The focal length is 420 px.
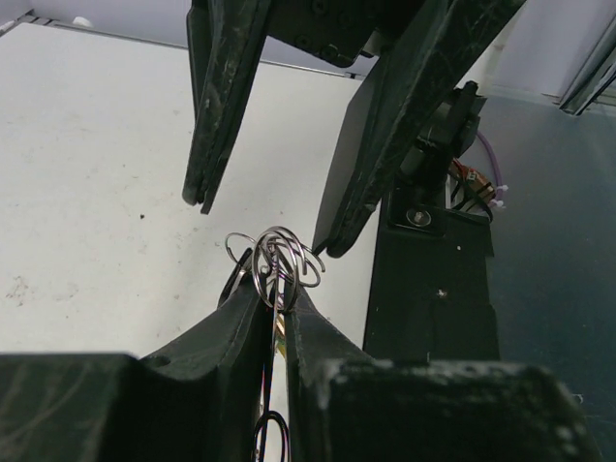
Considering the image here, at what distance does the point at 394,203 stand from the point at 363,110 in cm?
41.8

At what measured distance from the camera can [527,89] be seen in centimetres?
75.4

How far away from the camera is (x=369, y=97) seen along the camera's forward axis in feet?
0.401

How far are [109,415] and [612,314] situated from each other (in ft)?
1.837

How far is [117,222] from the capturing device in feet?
1.580

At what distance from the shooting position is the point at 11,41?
2.383 feet

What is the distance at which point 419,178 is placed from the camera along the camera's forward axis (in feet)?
1.778

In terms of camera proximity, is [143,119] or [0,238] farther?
[143,119]

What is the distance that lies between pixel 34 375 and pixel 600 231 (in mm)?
650

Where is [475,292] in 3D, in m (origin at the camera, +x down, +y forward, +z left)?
(0.066, 0.463, -0.182)

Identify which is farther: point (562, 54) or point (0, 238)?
point (562, 54)

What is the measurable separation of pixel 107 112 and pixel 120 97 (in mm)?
44

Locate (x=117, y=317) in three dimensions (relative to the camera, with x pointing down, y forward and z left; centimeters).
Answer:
(8.5, 40.4, 18.8)

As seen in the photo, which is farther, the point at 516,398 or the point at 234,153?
the point at 234,153

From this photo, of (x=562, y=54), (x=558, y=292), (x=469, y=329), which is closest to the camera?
(x=469, y=329)

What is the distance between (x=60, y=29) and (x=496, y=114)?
79.9 cm

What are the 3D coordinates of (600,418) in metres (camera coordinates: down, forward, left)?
(0.171, 0.387, -0.266)

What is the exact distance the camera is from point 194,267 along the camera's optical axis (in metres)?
0.450

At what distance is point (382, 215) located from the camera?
1.726ft

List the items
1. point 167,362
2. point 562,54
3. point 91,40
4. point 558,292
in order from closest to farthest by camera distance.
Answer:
point 167,362
point 558,292
point 562,54
point 91,40

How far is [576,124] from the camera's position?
70.6 cm

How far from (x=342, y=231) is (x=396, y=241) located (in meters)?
0.396

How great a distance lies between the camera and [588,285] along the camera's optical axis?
1.599 feet
